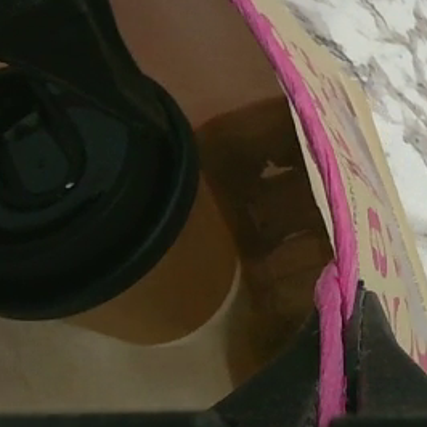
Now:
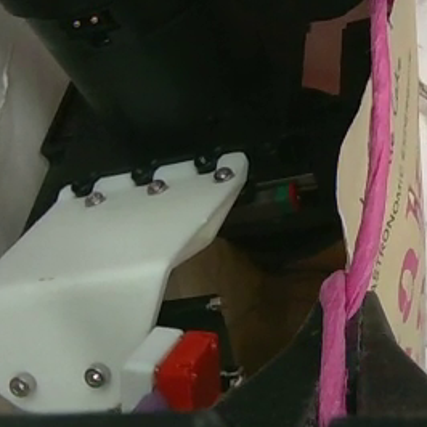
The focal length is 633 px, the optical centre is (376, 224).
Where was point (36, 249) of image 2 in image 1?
moved
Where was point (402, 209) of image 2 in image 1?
moved
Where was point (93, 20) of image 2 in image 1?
moved
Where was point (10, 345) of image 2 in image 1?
moved
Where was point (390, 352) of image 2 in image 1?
on the gripper
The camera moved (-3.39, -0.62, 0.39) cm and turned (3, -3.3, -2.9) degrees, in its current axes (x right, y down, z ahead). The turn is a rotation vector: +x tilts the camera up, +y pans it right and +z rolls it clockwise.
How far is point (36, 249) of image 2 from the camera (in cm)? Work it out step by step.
Match in image 1: it moved, so can't triangulate
Depth ≈ 15.7 cm
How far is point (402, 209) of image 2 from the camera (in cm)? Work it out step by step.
Match in image 1: it moved, so can't triangulate
Depth ≈ 17.5 cm
